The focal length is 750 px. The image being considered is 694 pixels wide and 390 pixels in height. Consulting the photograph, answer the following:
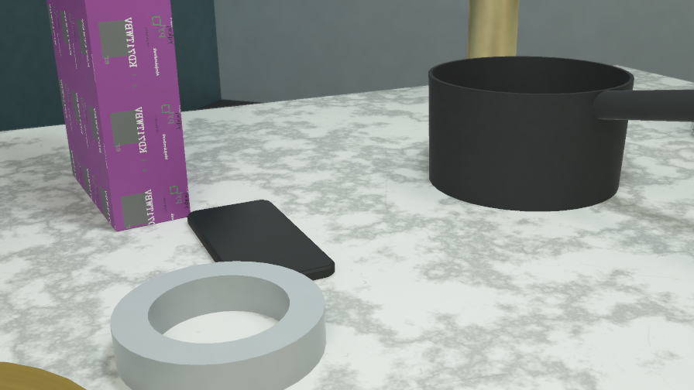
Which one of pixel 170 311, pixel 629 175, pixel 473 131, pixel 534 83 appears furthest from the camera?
pixel 534 83

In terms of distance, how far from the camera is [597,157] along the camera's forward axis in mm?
586

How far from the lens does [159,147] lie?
0.564m

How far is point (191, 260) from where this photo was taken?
517 millimetres

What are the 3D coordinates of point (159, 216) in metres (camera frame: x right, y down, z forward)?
(-0.146, 0.017, 0.581)

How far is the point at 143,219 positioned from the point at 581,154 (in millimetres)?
342

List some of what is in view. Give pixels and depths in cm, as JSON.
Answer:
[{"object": "phone", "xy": [259, 237], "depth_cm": 53.1}, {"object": "pot", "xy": [537, 129], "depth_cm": 56.7}]

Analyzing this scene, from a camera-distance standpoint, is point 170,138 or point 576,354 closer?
point 576,354

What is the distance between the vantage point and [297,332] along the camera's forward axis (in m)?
0.377

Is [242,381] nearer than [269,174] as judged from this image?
Yes

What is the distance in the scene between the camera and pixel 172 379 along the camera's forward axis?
356 mm

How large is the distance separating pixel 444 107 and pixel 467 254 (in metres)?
0.143

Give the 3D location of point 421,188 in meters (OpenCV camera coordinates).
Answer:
(0.065, -0.006, 0.648)

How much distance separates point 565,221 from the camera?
1.874 feet

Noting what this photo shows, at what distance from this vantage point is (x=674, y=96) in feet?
1.658

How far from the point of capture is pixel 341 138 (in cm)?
80.1

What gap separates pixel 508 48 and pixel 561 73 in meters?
0.173

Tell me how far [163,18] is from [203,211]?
0.148 m
